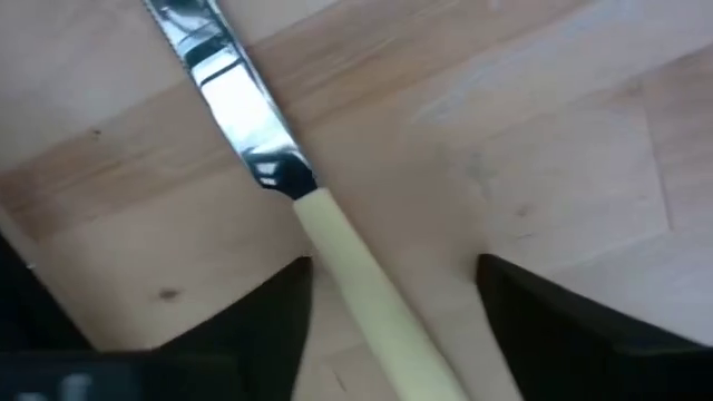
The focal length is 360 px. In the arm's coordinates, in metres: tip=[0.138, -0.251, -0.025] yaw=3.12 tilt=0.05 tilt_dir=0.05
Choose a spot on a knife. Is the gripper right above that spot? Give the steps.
Knife: pixel (318, 223)
Going straight down, the gripper lands at: (392, 267)
Error right in the image ≈ -0.020 m
Error up in the image ≈ 0.018 m
Image right, in the arm's axes = (cos(yaw), sin(yaw)) = (cos(3.12), sin(3.12)) = (-1.000, 0.022)
Image up, in the arm's axes = (-sin(yaw), cos(yaw)) = (-0.022, -1.000)
Move = error right * image right + error up * image up = -0.020 * (-1.000, 0.022) + 0.018 * (-0.022, -1.000) = (0.020, -0.018) m
Goal = tip + move = (0.138, -0.251) + (0.020, -0.018) = (0.158, -0.269) m
Length of the move = sqrt(0.020^2 + (-0.018)^2) = 0.027 m
Lined up (within 0.02 m)? 0.027 >= 0.02, so no
